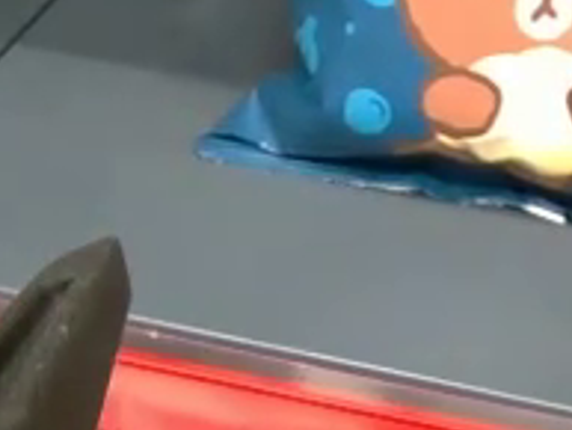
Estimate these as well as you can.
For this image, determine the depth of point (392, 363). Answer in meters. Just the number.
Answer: 0.27
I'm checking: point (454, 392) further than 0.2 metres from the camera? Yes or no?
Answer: yes
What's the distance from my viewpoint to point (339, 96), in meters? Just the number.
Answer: 0.30
